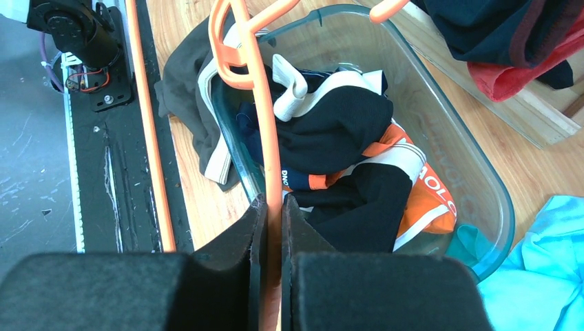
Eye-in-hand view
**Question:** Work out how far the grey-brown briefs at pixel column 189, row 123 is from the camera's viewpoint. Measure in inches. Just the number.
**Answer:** 16.9

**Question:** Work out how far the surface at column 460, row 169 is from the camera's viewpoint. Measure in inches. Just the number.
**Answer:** 13.9

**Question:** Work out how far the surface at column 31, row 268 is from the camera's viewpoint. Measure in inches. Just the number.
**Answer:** 1.3

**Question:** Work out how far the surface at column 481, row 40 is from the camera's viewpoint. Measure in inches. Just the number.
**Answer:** 12.2

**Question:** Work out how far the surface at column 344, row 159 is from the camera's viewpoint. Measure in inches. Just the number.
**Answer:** 12.0

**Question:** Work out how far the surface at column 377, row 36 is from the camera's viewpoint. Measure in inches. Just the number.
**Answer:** 15.3

